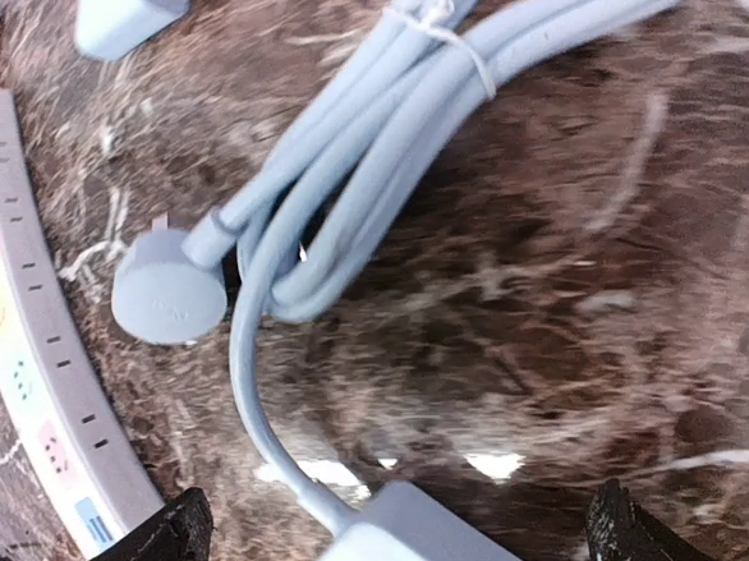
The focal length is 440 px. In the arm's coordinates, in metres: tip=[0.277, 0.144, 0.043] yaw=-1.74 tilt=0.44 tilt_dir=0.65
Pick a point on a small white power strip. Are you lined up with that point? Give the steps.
Small white power strip: at (404, 551)
Where the gripper would land: (436, 453)
Offset right in the picture: about 0.000 m
Offset up in the picture: about -0.016 m
Picture right, in the arm's axes = (cos(yaw), sin(yaw)) = (cos(-1.74), sin(-1.74)) = (-0.168, -0.986)
Picture up, in the arm's axes = (-sin(yaw), cos(yaw)) = (0.986, -0.168)
Move = offset right * picture right + offset up * picture up = 0.000 * (-0.168, -0.986) + (-0.016) * (0.986, -0.168) = (-0.016, 0.003) m
Target = tip + move = (0.277, 0.144) + (-0.016, 0.003) = (0.261, 0.147) m
Distance to move = sqrt((-0.016)^2 + 0.003^2) = 0.016 m
Lined up (within 0.02 m)? 0.016 < 0.02, so yes
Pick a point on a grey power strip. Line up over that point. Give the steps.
Grey power strip: at (95, 481)
Where the gripper would land: (436, 453)
Offset right in the picture: about -0.146 m
Offset up in the picture: about -0.038 m
Picture right, in the arm's axes = (cos(yaw), sin(yaw)) = (cos(-1.74), sin(-1.74)) = (-0.168, -0.986)
Picture up, in the arm's axes = (-sin(yaw), cos(yaw)) = (0.986, -0.168)
Move = offset right * picture right + offset up * picture up = -0.146 * (-0.168, -0.986) + (-0.038) * (0.986, -0.168) = (-0.013, 0.150) m
Target = tip + move = (0.277, 0.144) + (-0.013, 0.150) = (0.264, 0.294) m
Distance to move = sqrt((-0.013)^2 + 0.150^2) = 0.151 m
Lined up before the move (within 0.02 m)? 0.151 >= 0.02, so no
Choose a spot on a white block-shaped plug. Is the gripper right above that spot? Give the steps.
White block-shaped plug: at (118, 19)
Where the gripper would land: (436, 453)
Offset right in the picture: about -0.110 m
Offset up in the picture: about 0.149 m
Picture right, in the arm's axes = (cos(yaw), sin(yaw)) = (cos(-1.74), sin(-1.74)) = (-0.168, -0.986)
Picture up, in the arm's axes = (-sin(yaw), cos(yaw)) = (0.986, -0.168)
Move = offset right * picture right + offset up * picture up = -0.110 * (-0.168, -0.986) + 0.149 * (0.986, -0.168) = (0.165, 0.083) m
Target = tip + move = (0.277, 0.144) + (0.165, 0.083) = (0.442, 0.227) m
Distance to move = sqrt(0.165^2 + 0.083^2) = 0.185 m
Lined up (within 0.02 m)? 0.185 >= 0.02, so no
